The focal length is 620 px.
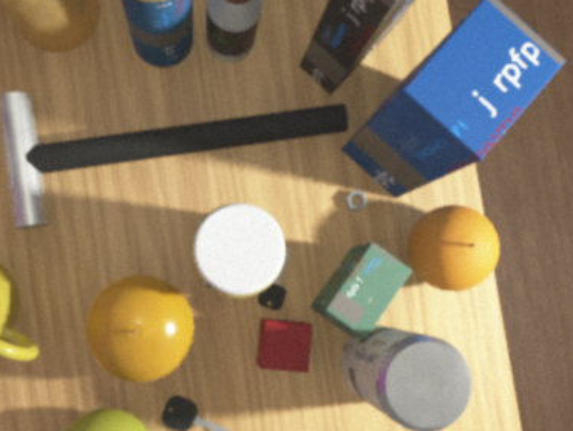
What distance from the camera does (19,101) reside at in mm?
501

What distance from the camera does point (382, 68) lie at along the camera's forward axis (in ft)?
1.886

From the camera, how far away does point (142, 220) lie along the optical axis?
529 millimetres

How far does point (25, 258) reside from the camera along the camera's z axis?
51.1 cm

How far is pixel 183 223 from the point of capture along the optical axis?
0.533 meters

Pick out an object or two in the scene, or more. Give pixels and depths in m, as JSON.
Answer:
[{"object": "box", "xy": [360, 289], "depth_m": 0.480}, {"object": "key", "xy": [187, 416], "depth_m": 0.512}]

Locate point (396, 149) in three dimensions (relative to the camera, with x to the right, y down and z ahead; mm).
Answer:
(81, -49, 474)

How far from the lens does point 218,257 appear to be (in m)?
0.425

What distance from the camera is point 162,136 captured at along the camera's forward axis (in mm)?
514

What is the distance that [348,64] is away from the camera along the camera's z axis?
0.492 meters
